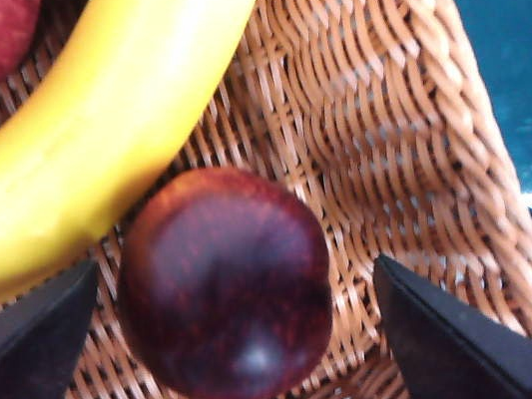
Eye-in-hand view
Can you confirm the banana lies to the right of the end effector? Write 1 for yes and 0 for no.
0
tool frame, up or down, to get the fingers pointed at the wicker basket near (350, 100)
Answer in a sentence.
Move the gripper up.
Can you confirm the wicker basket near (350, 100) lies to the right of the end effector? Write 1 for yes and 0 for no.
1
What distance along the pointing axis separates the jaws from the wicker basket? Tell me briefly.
Roughly 3.5 cm ahead of the tips.
